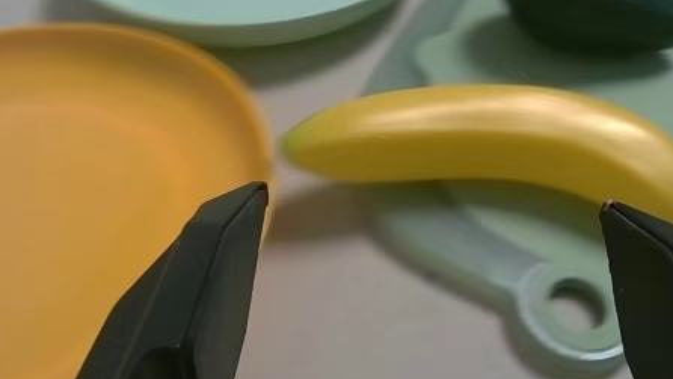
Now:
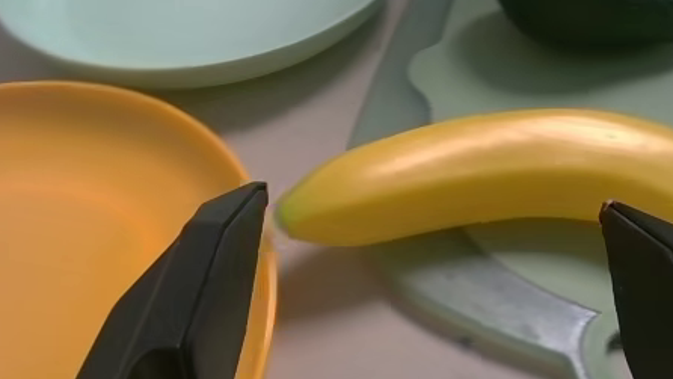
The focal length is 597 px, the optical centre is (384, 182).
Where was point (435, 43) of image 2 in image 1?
[445, 30]
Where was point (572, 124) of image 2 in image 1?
[544, 99]
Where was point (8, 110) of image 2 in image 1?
[68, 46]
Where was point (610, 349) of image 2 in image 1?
[555, 294]
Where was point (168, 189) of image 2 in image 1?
[194, 124]
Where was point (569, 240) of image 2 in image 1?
[533, 202]
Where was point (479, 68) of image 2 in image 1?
[480, 57]
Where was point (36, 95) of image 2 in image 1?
[93, 36]
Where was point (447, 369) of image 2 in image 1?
[410, 293]
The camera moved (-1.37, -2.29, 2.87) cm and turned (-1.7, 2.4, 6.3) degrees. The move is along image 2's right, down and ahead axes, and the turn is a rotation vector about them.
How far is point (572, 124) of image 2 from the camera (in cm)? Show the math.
In image 1: (544, 99)
Lens distortion: small
With the camera's turn undone = (544, 99) rotated by (1.7, -2.4, -6.3) degrees = (507, 66)
Parallax in x = 507 - 572 = -65 px
Pixels from centre = 507 - 384 = 123 px
Depth = (focal length * move right - pixels from centre * move ahead) / parallax = (597 * (-1.37) - 123 * 2.87) / (-65) = (-817.89 - 353.01) / (-65) = -1170.9 / (-65) = 18.0 cm
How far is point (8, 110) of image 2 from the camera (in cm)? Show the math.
In image 1: (68, 46)
Lens distortion: small
With the camera's turn undone = (68, 46) rotated by (1.7, -2.4, -6.3) degrees = (19, 62)
Parallax in y = 62 - 110 = -48 px
Pixels from centre = 62 - 182 = -120 px
Depth = (focal length * move down - pixels from centre * move ahead) / parallax = (597 * (-2.29) - (-120) * 2.87) / (-48) = (-1367.13 - (-344.4)) / (-48) = -1022.73 / (-48) = 21.3 cm
